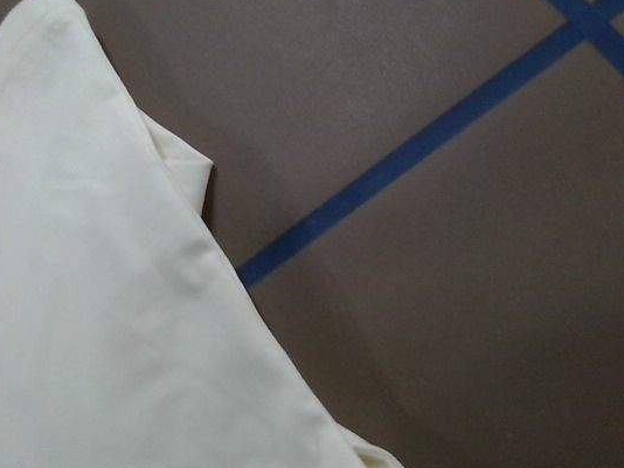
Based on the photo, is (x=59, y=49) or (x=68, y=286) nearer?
(x=68, y=286)

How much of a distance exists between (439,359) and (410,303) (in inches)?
0.87

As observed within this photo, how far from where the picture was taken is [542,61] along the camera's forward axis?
0.661 feet

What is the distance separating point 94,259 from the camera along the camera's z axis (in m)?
0.221

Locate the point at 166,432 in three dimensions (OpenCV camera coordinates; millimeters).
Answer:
(-54, 73, 199)

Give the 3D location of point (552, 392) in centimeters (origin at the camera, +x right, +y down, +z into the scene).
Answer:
(8.0, 5.2, 17.6)

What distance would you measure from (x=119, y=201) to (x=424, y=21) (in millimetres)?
143

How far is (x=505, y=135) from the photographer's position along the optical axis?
19.9 cm

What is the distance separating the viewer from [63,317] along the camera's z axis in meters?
0.219

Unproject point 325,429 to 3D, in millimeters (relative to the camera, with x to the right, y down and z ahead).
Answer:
(5, 69, 189)

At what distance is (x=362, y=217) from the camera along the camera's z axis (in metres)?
0.207

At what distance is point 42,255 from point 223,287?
85 millimetres

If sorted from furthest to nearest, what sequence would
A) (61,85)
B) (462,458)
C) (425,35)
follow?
(61,85), (425,35), (462,458)

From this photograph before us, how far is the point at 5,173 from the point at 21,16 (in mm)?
76

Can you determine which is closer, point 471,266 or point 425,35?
point 471,266

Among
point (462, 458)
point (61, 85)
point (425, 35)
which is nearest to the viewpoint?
point (462, 458)

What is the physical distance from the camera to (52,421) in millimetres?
211

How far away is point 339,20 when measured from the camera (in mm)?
228

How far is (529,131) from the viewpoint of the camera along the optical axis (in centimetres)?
19.7

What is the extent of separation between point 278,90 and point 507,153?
9.6cm

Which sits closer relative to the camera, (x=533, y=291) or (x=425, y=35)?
(x=533, y=291)

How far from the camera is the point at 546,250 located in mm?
186

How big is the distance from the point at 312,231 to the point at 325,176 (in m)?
0.023
